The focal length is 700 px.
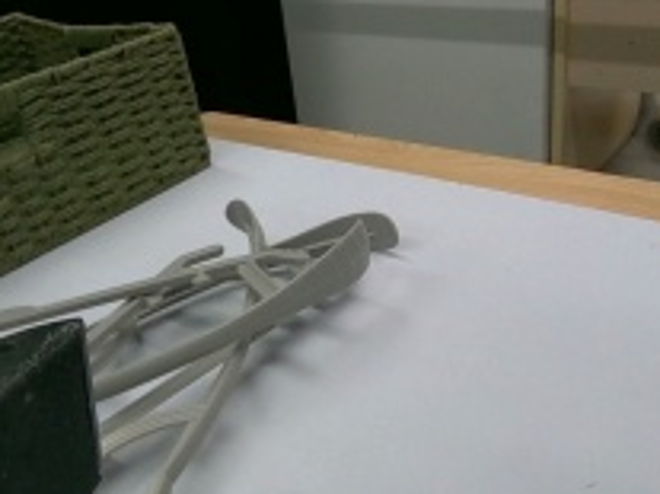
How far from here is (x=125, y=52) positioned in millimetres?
538

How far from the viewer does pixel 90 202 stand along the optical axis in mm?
541

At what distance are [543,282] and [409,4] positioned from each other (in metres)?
1.353

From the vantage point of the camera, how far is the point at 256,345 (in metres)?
0.380

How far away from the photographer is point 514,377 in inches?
12.85

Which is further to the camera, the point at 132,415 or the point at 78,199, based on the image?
the point at 78,199

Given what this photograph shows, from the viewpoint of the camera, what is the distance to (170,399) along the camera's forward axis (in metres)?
0.348

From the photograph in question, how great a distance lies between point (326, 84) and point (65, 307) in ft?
4.917

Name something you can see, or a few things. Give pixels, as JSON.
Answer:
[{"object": "hangers", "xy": [227, 313]}]

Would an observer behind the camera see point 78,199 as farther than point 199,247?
Yes

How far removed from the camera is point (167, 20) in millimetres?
1538

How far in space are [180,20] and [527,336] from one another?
1.407 meters

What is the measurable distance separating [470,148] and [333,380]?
141.5 centimetres

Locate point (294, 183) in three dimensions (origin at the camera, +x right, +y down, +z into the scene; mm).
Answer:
(-27, -50, 561)

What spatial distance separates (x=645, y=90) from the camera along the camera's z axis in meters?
1.414

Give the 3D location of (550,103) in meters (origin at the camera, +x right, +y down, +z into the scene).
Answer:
(0.485, -0.314, 1.530)

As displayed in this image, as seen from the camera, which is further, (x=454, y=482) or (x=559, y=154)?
(x=559, y=154)

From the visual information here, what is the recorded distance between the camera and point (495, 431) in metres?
0.299
